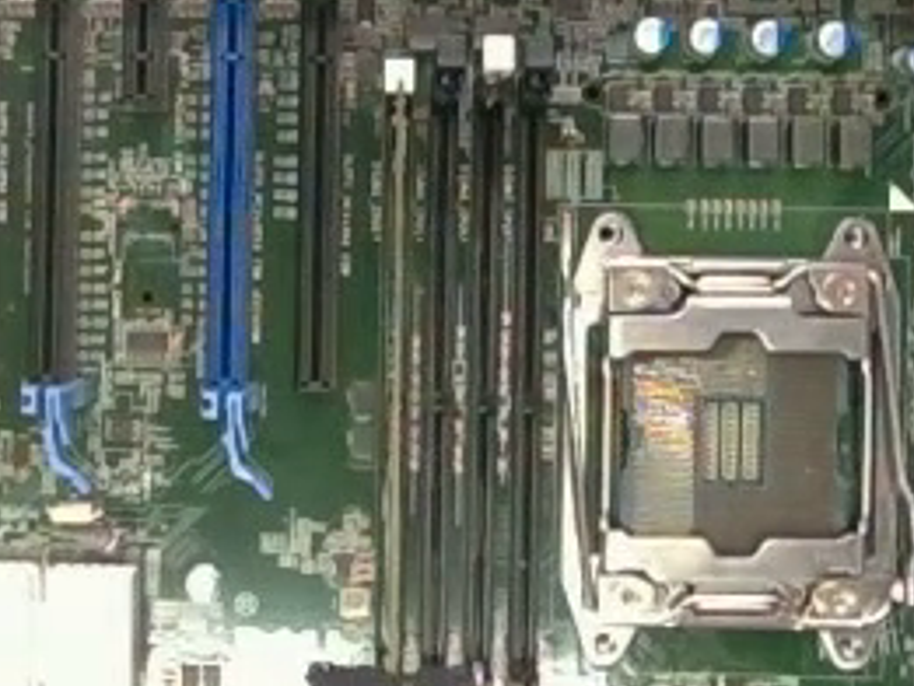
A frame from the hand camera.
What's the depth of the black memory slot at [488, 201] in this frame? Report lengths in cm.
~31.6 cm
